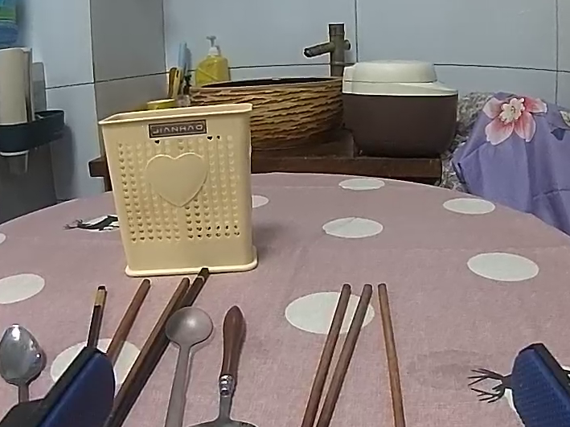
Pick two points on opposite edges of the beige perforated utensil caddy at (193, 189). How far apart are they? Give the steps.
Real size ≈ 13.2 cm
Edges: (114, 194), (250, 186)
Size in the image = √((250 - 114)² + (194 - 186)²) = 136 px
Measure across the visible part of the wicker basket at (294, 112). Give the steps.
Real size ≈ 14.9 cm
Edges: (266, 79), (268, 148)
Size in the image = √((268 - 266)² + (148 - 79)²) = 69 px
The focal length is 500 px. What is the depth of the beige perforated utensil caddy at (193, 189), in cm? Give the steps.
Distance = focal length × real size / size in the image = 500 × 13.2 / 136 = 48.5 cm
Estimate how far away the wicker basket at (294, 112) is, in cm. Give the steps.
Distance = focal length × real size / size in the image = 500 × 14.9 / 69 = 108.0 cm
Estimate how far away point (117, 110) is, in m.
1.222
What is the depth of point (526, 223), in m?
0.583
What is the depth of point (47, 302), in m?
0.416
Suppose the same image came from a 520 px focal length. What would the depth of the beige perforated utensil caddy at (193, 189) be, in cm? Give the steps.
Distance = focal length × real size / size in the image = 520 × 13.2 / 136 = 50.5 cm
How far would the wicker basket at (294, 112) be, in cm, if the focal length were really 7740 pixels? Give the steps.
Distance = focal length × real size / size in the image = 7740 × 14.9 / 69 = 1671.4 cm
